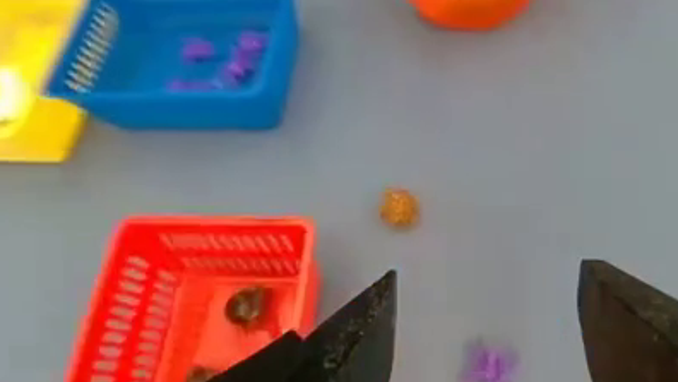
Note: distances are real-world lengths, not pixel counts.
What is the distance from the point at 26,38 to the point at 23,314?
0.241 meters

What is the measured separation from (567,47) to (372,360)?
13.72 inches

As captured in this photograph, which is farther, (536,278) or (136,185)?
(136,185)

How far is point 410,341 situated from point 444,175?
10.7 centimetres

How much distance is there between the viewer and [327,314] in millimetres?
321

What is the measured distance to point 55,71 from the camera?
390 mm

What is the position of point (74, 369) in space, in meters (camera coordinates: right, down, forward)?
(-0.125, 0.086, 0.288)

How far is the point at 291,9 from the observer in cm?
40.1

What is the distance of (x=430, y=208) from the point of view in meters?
0.342

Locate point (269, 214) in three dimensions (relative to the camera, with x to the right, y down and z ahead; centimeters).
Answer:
(-4.3, 1.5, 36.9)

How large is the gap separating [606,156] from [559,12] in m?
0.123

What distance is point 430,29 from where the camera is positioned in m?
0.405

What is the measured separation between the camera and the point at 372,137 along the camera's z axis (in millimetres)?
376

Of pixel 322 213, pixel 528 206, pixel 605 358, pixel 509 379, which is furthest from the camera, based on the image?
pixel 322 213

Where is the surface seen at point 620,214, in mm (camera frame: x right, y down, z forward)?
(167, 14, 308)

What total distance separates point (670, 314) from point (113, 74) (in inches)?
17.11

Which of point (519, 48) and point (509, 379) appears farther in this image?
point (519, 48)

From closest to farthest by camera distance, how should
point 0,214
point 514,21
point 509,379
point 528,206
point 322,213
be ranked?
point 509,379
point 528,206
point 322,213
point 514,21
point 0,214

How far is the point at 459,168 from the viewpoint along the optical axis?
349 mm

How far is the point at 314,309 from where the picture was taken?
0.319m

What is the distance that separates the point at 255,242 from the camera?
316 millimetres

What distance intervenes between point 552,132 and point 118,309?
0.275 meters

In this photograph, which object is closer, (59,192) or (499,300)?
(499,300)
